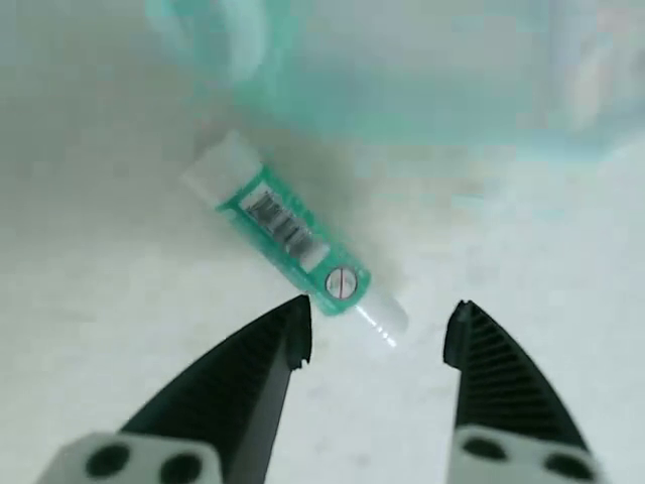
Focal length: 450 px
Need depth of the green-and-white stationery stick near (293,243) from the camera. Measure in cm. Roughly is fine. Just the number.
15
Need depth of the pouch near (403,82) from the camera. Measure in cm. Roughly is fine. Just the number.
15
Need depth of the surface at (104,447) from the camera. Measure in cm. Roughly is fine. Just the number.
7
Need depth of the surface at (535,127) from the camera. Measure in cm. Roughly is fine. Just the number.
17
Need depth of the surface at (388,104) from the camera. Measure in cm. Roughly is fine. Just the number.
16
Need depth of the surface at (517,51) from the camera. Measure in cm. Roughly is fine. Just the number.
16
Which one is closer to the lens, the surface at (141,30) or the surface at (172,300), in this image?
surface at (141,30)
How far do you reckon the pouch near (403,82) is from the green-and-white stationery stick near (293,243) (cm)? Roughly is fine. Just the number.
7
